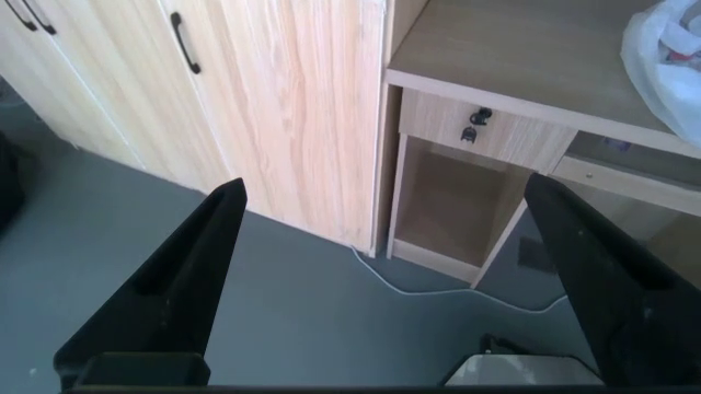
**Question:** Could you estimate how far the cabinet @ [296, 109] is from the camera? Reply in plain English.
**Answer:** It's roughly 753 millimeters from the lens.

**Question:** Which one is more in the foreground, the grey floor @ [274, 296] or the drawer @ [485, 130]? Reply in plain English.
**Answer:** The drawer sits closer.

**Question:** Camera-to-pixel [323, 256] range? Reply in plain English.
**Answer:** Looks like 1194 millimeters.

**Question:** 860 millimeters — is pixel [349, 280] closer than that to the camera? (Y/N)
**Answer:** N

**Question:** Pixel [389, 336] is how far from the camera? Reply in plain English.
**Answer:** Looks like 1038 millimeters.

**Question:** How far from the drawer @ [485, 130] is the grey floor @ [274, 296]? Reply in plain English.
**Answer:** About 787 millimeters apart.

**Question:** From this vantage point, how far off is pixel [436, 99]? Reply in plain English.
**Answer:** About 629 millimeters from the camera.

